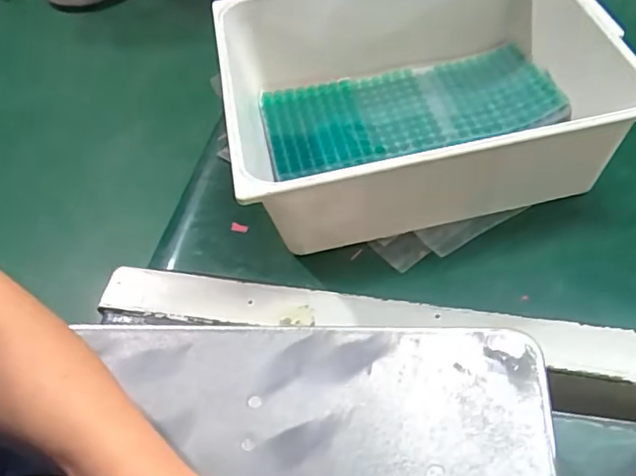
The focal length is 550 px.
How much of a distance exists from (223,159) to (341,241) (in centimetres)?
19.2

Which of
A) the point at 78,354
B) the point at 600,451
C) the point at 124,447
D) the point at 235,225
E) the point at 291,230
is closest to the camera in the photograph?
the point at 124,447

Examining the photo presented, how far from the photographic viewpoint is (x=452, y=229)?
52.2cm

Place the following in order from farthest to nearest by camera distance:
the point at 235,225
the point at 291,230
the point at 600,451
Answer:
the point at 235,225 → the point at 291,230 → the point at 600,451

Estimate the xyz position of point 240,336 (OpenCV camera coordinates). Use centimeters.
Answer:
(-4.6, 6.0, 33.9)

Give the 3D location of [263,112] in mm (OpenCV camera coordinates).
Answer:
(-59, -138, 622)

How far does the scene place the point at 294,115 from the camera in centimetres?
61.5

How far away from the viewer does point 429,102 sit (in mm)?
614

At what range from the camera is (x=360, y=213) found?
470 millimetres

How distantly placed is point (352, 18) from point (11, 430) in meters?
0.506

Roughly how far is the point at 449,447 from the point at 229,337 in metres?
0.144

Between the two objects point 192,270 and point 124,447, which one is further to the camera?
point 192,270

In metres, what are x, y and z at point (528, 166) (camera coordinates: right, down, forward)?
(0.176, -0.060, 0.450)

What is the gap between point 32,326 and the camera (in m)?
0.286

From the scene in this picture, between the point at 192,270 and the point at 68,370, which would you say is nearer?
the point at 68,370

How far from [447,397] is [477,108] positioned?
38.2 cm

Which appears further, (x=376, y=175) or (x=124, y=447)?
(x=376, y=175)

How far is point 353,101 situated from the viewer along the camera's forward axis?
0.627 meters

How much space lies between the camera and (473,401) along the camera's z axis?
296 millimetres

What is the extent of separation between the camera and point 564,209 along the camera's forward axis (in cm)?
52.2

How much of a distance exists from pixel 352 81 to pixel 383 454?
1.529 ft

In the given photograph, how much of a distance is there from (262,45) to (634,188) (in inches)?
16.27

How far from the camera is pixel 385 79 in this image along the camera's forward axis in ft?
2.094
